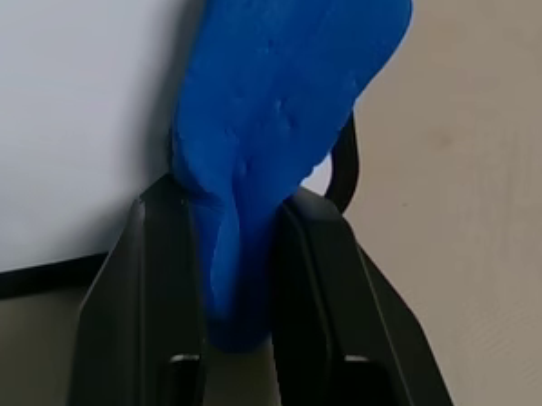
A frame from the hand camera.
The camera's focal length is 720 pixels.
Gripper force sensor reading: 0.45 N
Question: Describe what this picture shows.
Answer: A close-up view shows a dark gripper pinching a rounded blue object above a beige surface, with a white, black-edged item at the left.

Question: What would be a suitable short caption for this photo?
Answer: A robot gripper holds a soft-looking blue object.

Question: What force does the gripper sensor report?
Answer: The gripper force sensor reports 0.45 N.

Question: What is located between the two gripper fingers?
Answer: A smooth, rounded blue object is between the two gripper fingers.

Question: Camera-to-pixel 151,116 range (cm)?
Answer: approx. 14.6 cm

Question: Give me the range from the camera to pixel 506,314. Give it in cm.
Answer: approx. 15.6 cm

Question: Work out how far pixel 57,22 is from the camera's viewpoint. Give it in cm.
Answer: approx. 13.9 cm

Question: Can you tell me which is farther away, pixel 109,73 or the small bright blue rounded eraser near 280,86?
Answer: pixel 109,73

